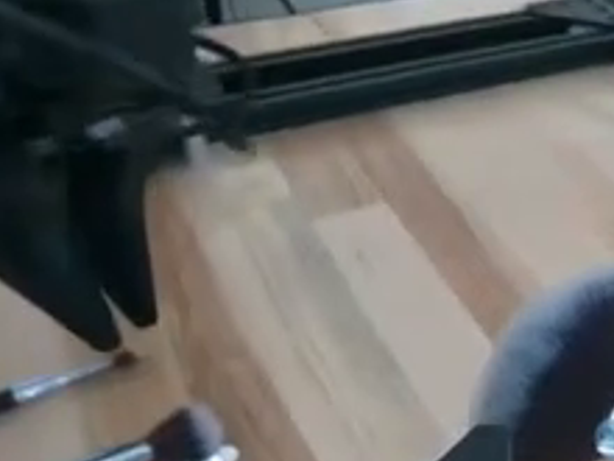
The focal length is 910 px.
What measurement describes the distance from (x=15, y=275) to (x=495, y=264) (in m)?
0.22

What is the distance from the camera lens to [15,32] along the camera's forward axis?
322 mm

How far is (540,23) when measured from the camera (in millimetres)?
659

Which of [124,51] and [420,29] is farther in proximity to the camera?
[420,29]

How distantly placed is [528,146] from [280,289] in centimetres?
19.1

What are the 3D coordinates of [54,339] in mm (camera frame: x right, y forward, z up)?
(-109, 439, -50)

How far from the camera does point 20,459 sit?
38.0cm

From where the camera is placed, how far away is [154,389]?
0.41 meters

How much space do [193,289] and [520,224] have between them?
17.0cm

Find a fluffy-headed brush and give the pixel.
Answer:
(579, 347)

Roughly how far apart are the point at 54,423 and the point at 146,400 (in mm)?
36

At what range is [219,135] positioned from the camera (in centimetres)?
58.0

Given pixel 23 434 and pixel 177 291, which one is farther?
pixel 177 291

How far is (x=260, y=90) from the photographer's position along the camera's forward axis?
604 millimetres

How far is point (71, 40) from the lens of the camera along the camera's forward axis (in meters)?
0.32

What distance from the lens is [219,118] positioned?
0.58m

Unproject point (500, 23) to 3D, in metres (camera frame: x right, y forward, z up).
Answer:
(0.140, 0.656, 0.149)

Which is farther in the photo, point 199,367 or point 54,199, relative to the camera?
point 199,367
